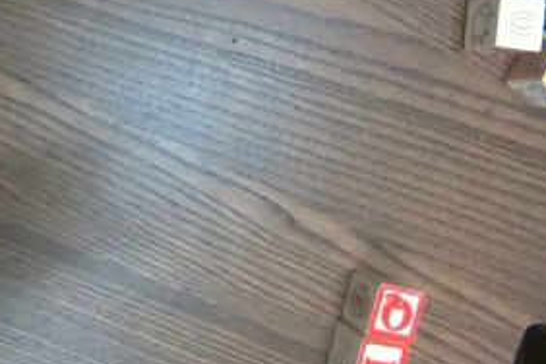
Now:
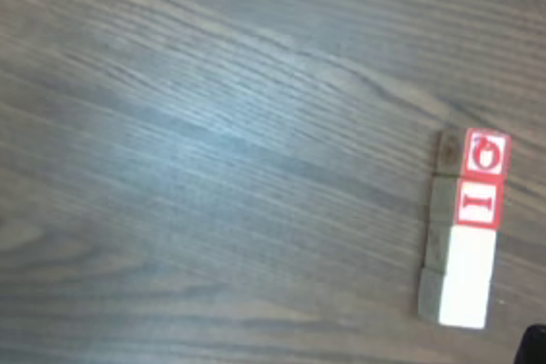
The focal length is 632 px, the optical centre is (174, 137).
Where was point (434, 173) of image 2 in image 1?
[339, 317]
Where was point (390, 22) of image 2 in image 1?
[312, 143]
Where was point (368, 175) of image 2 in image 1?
[266, 315]
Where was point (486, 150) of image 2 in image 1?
[398, 308]
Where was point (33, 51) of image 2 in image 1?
out of view
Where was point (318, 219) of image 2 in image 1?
[203, 362]
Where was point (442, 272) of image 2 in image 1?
out of view
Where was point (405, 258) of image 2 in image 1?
out of view
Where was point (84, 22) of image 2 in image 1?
out of view
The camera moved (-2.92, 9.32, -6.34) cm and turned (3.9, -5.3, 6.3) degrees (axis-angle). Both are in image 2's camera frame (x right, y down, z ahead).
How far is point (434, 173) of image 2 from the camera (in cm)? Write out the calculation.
Match in image 1: (339, 317)
Lens distortion: small
With the camera's turn undone = (339, 317) rotated by (-3.9, 5.3, -6.3) degrees = (430, 347)
Shift in y = 347 - 173 = 174 px
Pixels from centre = 347 - 137 = 210 px
Depth = (focal length · move down - pixels from centre · move ahead) / shift = (632 · 9.32 - 210 · (-6.34)) / 174 = (5890.24 - (-1331.4)) / 174 = 7221.64 / 174 = 41.5 cm
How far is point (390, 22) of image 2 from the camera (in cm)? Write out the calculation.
Match in image 1: (312, 143)
Lens distortion: small
With the camera's turn undone = (312, 143) rotated by (-3.9, 5.3, -6.3) degrees = (377, 168)
Shift in y = 168 - 22 = 146 px
Pixels from centre = 168 - 137 = 31 px
Depth = (focal length · move down - pixels from centre · move ahead) / shift = (632 · 9.32 - 31 · (-6.34)) / 146 = (5890.24 - (-196.54)) / 146 = 6086.78 / 146 = 41.7 cm
